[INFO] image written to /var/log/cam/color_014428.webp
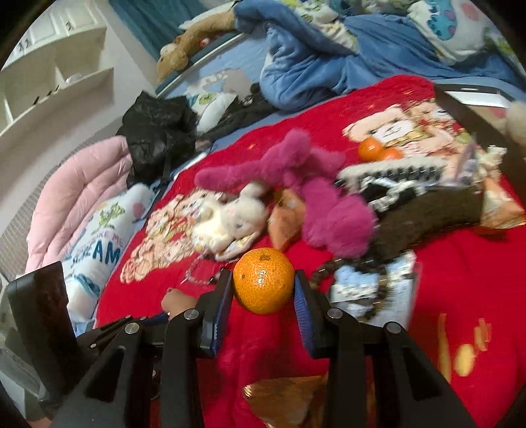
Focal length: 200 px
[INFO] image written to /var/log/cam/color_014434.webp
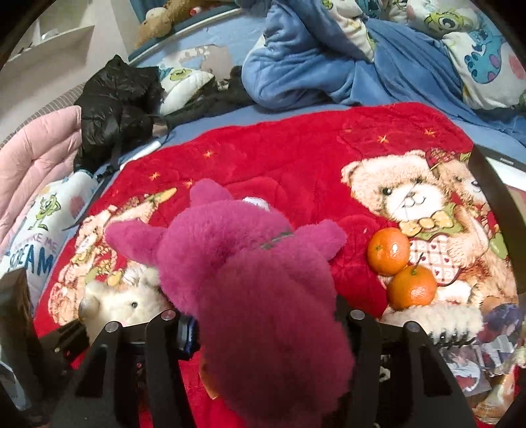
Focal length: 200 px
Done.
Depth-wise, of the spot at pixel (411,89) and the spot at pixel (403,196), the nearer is the spot at pixel (403,196).
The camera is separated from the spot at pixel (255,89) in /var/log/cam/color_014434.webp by 46.3 cm.
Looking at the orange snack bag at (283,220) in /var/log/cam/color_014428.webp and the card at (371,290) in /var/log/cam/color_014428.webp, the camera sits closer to the card.
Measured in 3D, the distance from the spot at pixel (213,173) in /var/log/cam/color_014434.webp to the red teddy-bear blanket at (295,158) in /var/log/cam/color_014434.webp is 14.0 cm.
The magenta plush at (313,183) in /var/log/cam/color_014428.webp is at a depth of 19.4 cm.
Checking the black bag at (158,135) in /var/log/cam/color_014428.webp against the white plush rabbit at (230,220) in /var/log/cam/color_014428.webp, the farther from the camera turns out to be the black bag.
